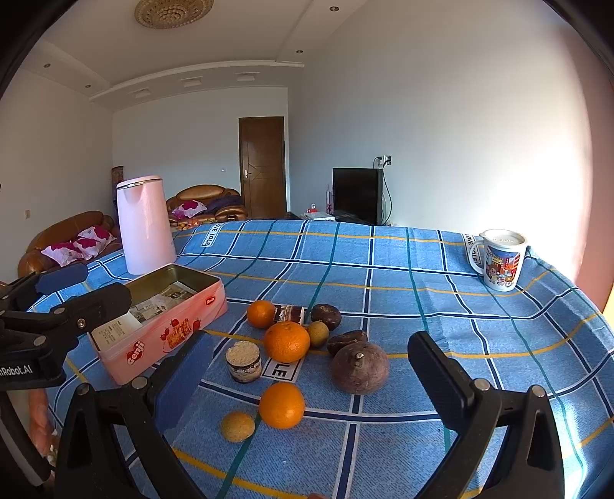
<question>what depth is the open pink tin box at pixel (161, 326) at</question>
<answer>21.9 centimetres</answer>
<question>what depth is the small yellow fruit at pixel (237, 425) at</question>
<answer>13.9 centimetres</answer>
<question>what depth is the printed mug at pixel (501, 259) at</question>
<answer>31.0 centimetres</answer>
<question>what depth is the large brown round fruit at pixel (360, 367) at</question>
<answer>16.8 centimetres</answer>
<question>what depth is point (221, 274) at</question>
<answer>42.6 centimetres</answer>
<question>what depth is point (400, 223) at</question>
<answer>165.9 centimetres</answer>
